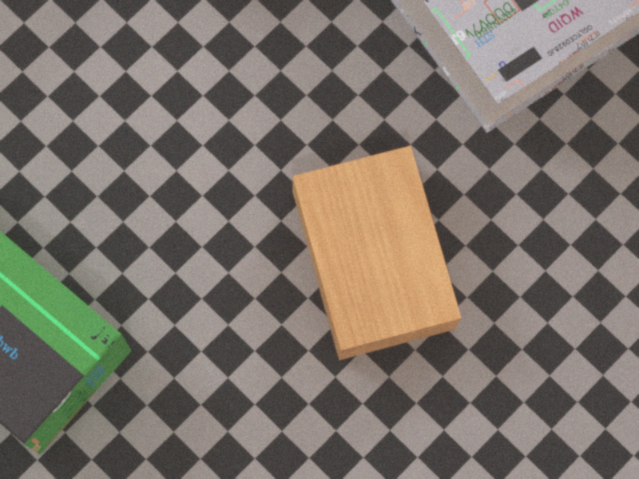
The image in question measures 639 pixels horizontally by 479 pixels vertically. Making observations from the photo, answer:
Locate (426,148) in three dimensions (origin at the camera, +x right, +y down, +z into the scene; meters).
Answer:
(0.038, -0.032, 0.589)

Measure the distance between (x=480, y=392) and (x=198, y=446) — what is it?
0.10m

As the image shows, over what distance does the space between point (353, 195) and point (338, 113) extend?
0.136 ft

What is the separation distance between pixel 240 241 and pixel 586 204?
0.396 ft

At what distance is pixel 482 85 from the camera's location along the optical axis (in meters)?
0.57

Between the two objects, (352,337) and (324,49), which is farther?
(324,49)

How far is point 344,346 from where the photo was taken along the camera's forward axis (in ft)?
1.81

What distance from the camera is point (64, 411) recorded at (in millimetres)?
547

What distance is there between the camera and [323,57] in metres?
0.60

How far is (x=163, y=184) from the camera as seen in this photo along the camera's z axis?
0.58 m

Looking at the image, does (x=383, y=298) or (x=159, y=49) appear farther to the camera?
(x=159, y=49)

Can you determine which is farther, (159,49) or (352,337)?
(159,49)

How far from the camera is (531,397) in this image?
570 millimetres

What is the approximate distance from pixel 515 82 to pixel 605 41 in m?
0.05

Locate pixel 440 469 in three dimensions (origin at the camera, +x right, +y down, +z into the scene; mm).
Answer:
(41, 77, 564)

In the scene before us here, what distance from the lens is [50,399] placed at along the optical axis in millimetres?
532

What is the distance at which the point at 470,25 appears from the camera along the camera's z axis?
56.4 cm
